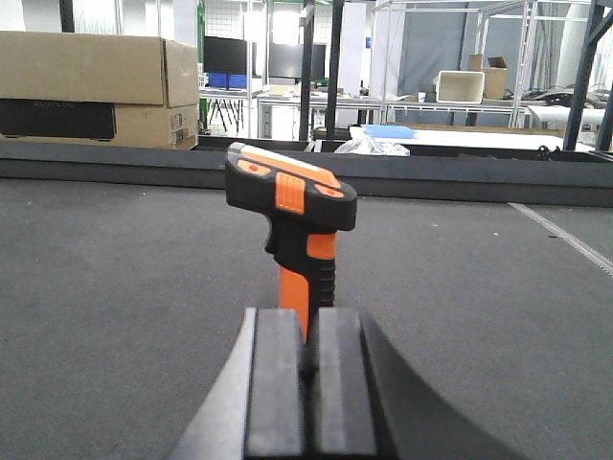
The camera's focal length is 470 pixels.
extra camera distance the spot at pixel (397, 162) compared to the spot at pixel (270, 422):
85.5cm
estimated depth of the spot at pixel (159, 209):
82.9cm
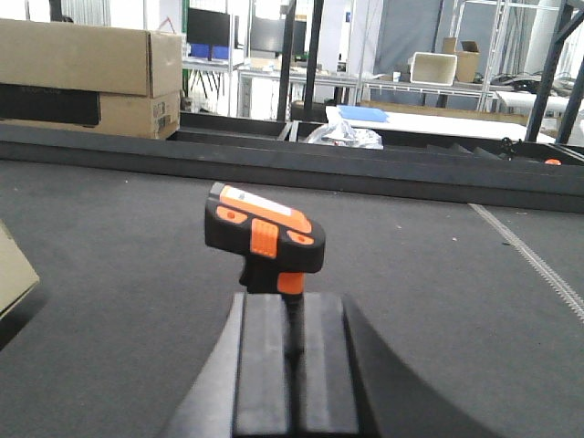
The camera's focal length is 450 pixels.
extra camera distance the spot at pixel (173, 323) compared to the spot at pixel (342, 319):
40.0cm
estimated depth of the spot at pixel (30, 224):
70.5cm
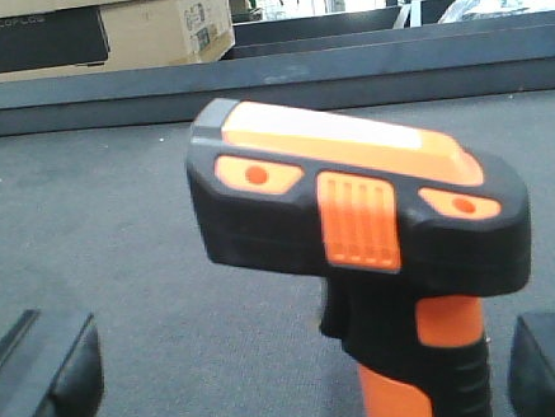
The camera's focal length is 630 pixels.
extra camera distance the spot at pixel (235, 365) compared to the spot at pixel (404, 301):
18.6cm
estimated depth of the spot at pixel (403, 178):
18.0cm
